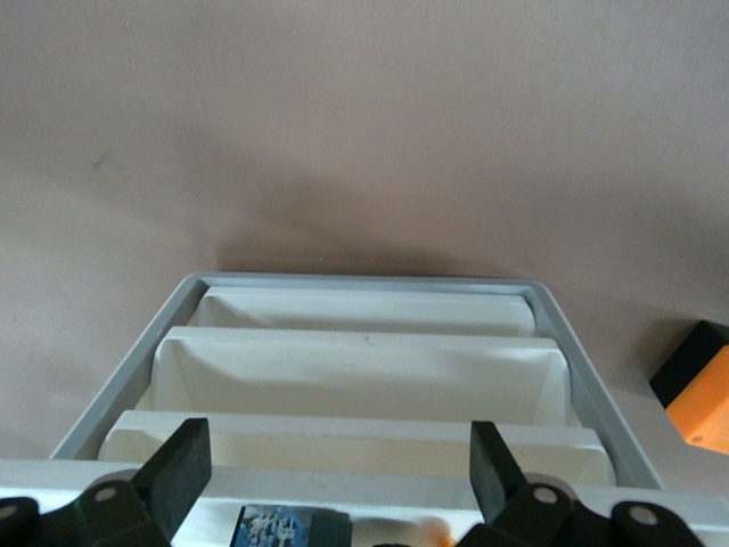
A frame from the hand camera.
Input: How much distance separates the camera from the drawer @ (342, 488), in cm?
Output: 17.4 cm.
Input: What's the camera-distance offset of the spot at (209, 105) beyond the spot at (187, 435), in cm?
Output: 16.6 cm.
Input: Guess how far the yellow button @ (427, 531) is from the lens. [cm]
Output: 17.2 cm.
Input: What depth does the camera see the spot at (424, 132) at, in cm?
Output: 29.8 cm.
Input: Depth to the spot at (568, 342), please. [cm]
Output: 28.7 cm.
